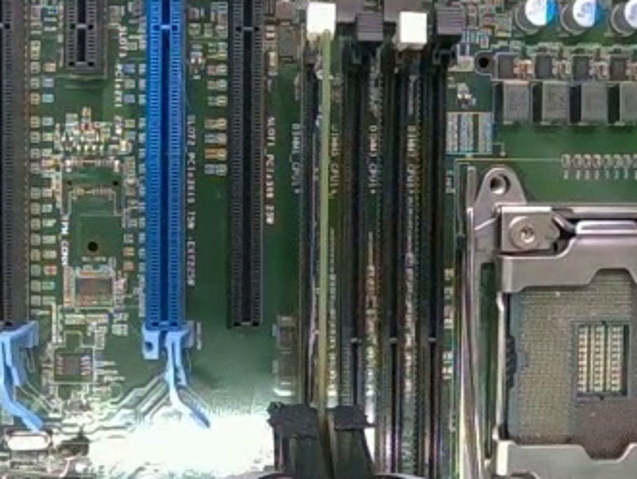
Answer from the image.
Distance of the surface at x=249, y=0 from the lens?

about 7.6 inches

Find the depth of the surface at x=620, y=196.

about 8.2 inches

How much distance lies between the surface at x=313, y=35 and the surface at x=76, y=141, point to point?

about 2.7 inches

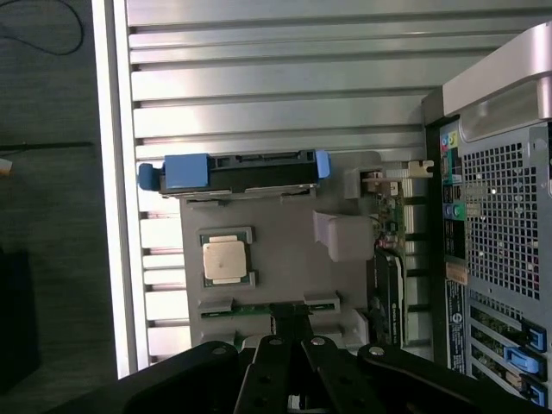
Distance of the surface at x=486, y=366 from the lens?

about 12.6 inches

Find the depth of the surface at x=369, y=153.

about 14.4 inches

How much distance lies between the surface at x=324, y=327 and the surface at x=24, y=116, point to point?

about 54.5 inches

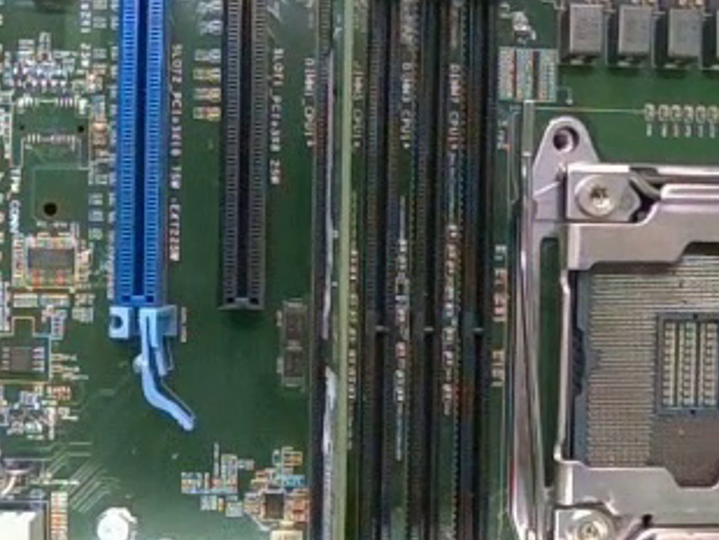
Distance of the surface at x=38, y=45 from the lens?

about 7.5 inches

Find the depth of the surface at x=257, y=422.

about 7.5 inches

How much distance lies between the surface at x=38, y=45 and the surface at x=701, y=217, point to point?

about 5.6 inches

